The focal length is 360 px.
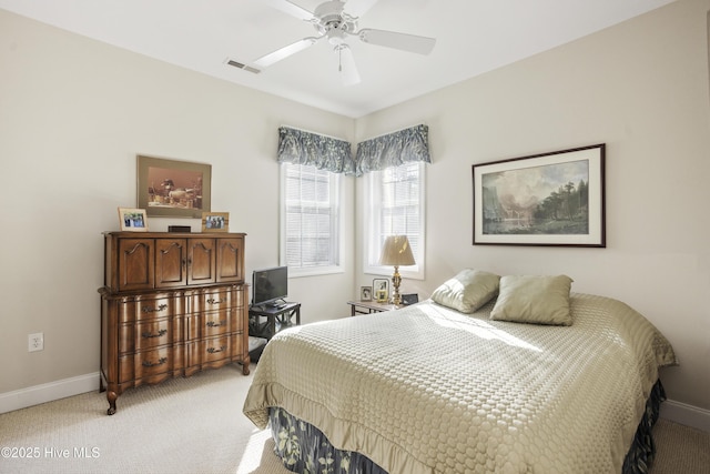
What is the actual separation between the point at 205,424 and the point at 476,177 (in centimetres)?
302

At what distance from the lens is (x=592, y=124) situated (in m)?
2.78

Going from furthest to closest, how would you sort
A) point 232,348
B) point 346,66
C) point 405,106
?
point 405,106 > point 232,348 > point 346,66

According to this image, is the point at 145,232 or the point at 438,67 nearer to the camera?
the point at 145,232

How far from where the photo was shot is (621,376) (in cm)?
171

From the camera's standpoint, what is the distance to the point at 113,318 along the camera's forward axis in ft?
8.43

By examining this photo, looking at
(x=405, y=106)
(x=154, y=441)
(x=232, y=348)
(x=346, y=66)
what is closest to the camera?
(x=154, y=441)

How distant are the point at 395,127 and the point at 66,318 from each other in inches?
143

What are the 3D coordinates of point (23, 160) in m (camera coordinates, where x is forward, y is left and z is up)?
(2.61, 2.38, 0.55)

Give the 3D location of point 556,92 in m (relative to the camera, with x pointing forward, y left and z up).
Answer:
(2.98, -1.66, 1.19)

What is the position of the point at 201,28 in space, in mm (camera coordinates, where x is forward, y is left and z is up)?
(2789, 1184, 1608)

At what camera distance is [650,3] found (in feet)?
8.09

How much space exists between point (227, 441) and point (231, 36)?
2.95 m

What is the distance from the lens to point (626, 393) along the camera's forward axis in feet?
5.37

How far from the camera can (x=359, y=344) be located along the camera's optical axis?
190 cm

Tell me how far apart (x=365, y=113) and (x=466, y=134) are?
5.01ft

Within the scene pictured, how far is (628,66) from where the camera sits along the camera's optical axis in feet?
8.58

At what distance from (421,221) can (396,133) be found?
1044 mm

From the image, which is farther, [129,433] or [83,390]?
[83,390]

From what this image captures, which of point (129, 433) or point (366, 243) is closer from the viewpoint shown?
point (129, 433)

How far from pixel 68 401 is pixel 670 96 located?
15.8 feet

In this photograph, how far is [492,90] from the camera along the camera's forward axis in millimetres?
3387

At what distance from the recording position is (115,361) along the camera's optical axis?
257cm
